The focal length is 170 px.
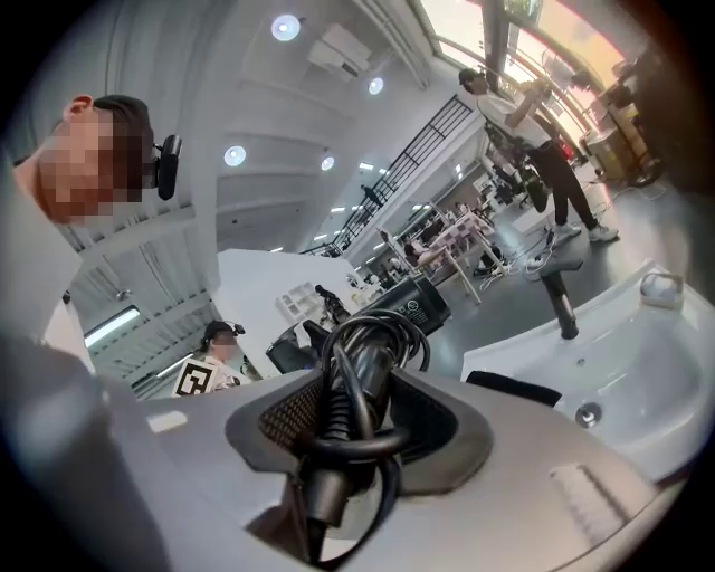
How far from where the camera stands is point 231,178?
3.791 metres

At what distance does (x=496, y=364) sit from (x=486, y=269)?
1.956 meters

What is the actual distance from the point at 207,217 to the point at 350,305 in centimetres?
388.5

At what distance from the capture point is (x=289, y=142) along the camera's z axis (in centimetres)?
410.6

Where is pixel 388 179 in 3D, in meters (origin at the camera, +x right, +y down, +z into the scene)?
(1.193, -4.059, 5.735)

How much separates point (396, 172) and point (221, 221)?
6468 millimetres

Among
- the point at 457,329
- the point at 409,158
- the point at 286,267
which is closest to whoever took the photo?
the point at 457,329

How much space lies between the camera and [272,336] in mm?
3020

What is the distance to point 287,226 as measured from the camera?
723.8 centimetres

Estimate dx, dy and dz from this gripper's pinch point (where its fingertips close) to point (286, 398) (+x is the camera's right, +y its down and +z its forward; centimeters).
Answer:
(-2.6, -0.1, -4.0)

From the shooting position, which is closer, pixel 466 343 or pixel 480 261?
pixel 466 343

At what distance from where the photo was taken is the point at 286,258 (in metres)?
4.409

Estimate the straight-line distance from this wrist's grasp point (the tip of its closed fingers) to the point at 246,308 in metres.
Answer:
3.650

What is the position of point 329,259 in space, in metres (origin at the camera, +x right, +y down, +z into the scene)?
(-0.899, -0.850, 5.371)

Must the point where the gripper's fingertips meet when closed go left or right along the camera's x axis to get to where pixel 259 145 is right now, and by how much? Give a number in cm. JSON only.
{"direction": "left", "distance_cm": 274.1}

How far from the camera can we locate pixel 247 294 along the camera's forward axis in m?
3.197

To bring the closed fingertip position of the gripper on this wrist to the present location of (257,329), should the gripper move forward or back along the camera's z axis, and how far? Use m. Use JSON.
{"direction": "forward", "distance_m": 2.813}

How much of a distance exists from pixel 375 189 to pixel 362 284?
3949 mm

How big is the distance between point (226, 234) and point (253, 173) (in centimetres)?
250.5

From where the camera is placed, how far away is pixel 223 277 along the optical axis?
303.9 centimetres

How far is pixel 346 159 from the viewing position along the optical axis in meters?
5.470

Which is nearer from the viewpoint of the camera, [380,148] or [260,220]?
[380,148]

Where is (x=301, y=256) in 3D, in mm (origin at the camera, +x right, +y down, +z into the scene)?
(-1623, -864, 4741)

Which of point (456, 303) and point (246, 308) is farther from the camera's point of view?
point (246, 308)

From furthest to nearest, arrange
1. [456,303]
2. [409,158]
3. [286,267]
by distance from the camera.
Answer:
[409,158] > [286,267] > [456,303]

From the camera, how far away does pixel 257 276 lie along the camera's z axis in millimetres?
3591

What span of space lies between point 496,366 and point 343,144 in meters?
7.212
